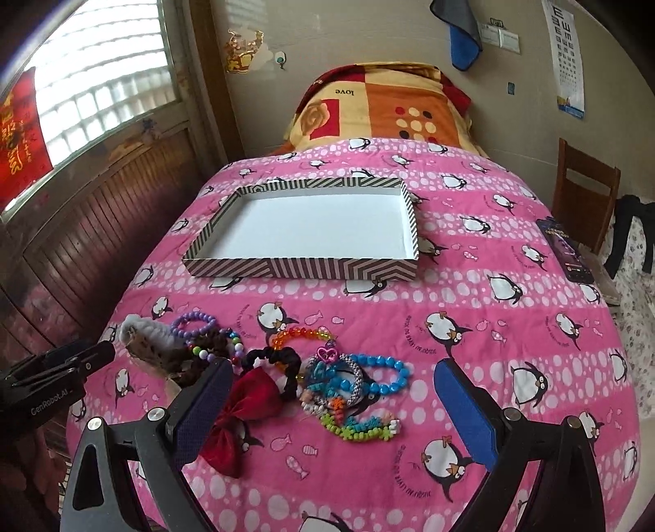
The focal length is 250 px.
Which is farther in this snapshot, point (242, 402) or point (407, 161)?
point (407, 161)

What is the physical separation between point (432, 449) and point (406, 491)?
4.3cm

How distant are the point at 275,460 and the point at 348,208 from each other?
382 millimetres

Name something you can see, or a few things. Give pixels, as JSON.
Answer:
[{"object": "green band", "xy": [355, 427]}, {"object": "window", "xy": [102, 77]}, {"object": "phone", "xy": [567, 253]}, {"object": "whole chair", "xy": [586, 192]}]

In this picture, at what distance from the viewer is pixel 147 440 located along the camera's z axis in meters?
0.051

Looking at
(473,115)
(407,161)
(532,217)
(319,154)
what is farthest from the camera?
(473,115)

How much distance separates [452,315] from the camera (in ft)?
0.849

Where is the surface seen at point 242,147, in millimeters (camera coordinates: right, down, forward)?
(-346, -568, 845)

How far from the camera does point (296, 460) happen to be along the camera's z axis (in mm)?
178

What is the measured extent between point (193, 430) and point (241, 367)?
0.183 metres

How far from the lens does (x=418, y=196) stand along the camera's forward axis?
1.406ft

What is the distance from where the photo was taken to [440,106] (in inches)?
21.22

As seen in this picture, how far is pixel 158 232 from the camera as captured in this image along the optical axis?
22.40 inches

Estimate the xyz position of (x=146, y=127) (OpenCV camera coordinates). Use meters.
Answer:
(-0.475, -0.424, 0.421)

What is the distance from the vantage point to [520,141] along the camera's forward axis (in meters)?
0.619

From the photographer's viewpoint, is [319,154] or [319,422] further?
[319,154]

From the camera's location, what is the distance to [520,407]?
0.174 meters

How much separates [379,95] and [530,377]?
754mm
